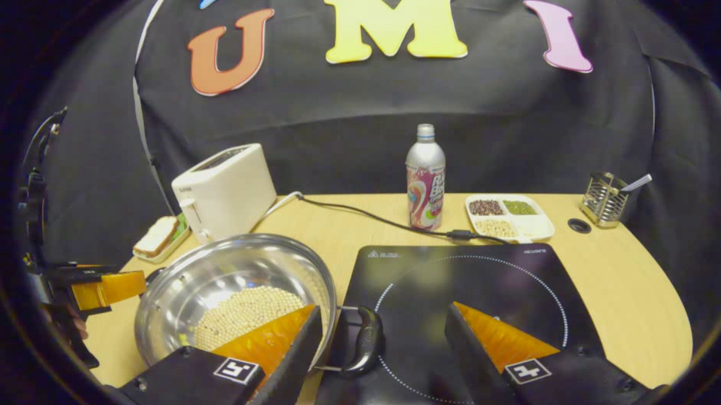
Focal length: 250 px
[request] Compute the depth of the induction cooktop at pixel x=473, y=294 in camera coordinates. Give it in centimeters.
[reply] The depth is 23.0 cm.
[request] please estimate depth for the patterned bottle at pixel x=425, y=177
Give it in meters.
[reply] It's roughly 0.376 m from the lens.
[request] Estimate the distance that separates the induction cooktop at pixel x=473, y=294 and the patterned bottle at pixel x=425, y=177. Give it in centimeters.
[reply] That's roughly 21.6 cm.
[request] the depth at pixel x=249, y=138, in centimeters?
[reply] Roughly 66.9 cm from the viewpoint.
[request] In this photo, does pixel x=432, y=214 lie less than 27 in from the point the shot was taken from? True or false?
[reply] true
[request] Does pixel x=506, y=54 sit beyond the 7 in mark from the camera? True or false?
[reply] true
